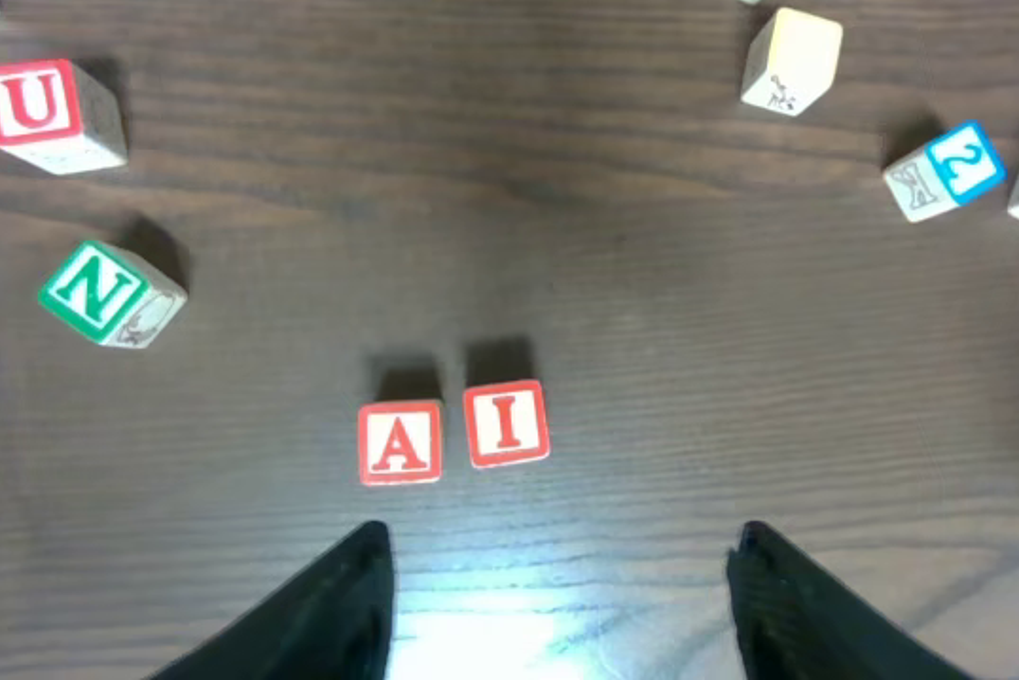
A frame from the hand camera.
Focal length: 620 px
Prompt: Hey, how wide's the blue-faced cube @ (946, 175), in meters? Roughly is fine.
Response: 0.03 meters

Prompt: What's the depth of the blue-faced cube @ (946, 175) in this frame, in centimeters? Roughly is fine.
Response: 26 centimeters, roughly.

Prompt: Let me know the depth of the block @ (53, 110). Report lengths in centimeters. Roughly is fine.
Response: It's 22 centimeters away.

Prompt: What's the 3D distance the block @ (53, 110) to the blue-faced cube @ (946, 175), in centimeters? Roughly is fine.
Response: approx 35 centimeters

